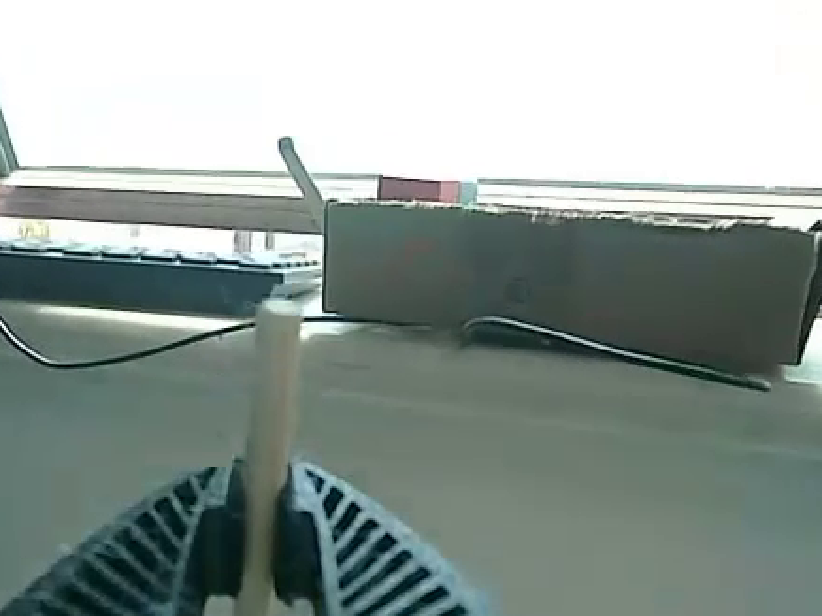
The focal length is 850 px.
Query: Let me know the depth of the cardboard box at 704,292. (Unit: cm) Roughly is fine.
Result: 29
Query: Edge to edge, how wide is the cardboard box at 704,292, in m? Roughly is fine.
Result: 0.04
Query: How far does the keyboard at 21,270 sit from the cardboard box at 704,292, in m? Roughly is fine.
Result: 0.29
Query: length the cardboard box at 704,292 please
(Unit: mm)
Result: 173
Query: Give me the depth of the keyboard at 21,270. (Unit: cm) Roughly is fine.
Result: 40
